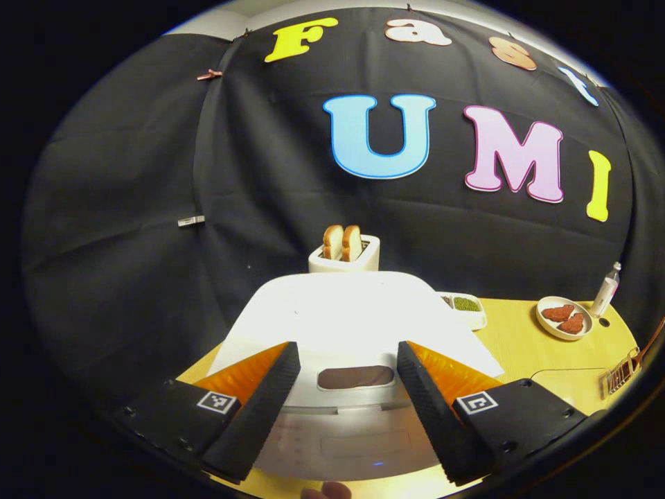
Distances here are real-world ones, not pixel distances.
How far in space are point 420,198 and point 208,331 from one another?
3.193ft

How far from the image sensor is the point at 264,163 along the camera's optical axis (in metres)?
0.666

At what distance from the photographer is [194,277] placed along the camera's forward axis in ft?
2.380

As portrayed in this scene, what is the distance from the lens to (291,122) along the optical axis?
59.7 cm

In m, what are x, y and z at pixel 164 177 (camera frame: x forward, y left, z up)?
(0.556, 0.578, 0.282)

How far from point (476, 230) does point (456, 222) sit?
6.7cm

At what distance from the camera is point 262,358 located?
0.407ft

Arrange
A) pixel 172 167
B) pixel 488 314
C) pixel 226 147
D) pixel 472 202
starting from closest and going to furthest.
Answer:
1. pixel 488 314
2. pixel 472 202
3. pixel 172 167
4. pixel 226 147

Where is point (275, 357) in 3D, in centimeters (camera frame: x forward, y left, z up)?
(12.8, 3.9, -8.1)

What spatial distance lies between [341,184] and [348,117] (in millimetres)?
239

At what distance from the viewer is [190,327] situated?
694mm

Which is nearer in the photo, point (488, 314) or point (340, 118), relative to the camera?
point (488, 314)

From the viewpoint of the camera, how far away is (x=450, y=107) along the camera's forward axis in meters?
0.437

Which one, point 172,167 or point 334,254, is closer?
point 334,254

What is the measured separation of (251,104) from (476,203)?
2.740ft

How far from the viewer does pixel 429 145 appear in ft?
1.668

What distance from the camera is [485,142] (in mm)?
440

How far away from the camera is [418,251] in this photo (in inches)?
24.34

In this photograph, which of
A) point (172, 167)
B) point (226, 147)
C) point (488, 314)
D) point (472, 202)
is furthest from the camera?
point (226, 147)

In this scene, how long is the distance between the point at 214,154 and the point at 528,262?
116.5 cm

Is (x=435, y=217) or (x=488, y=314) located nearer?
(x=488, y=314)

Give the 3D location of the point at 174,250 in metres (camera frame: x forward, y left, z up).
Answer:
(0.642, 0.560, -0.001)

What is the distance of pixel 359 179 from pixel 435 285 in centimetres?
43.5
